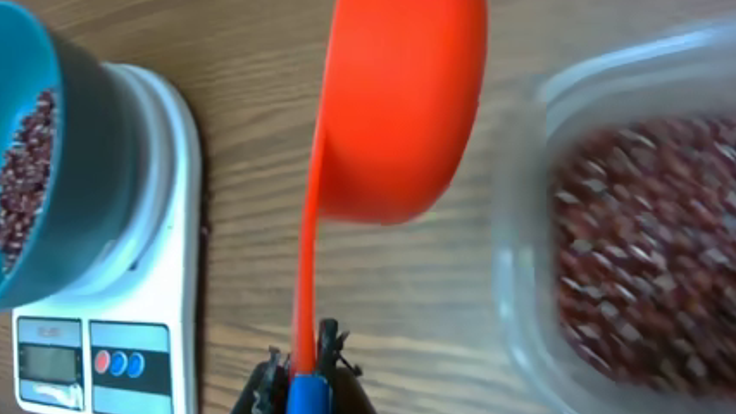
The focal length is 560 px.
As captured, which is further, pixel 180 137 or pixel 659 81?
pixel 180 137

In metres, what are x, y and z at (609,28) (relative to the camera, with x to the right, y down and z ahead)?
(0.102, -0.076, 0.243)

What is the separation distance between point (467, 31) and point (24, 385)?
0.38 metres

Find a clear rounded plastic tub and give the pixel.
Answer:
(552,226)

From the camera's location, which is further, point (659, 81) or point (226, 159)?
point (226, 159)

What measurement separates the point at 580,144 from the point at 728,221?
2.05 inches

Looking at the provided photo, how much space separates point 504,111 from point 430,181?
0.15 meters

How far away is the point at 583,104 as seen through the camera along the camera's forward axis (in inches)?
7.09

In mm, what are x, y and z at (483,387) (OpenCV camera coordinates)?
(49, 77, 247)

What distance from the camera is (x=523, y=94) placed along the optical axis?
25.6 centimetres

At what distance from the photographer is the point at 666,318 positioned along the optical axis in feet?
0.63

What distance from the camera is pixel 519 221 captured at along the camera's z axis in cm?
17.9

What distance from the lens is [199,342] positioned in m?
0.32

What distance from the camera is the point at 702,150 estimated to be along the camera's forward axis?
19.7 centimetres

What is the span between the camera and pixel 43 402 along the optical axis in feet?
1.14

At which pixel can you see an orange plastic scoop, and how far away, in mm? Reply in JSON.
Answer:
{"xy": [404, 71], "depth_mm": 105}

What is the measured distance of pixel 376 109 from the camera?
0.11 metres

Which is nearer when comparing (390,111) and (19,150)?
(390,111)

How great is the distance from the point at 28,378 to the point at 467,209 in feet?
1.00
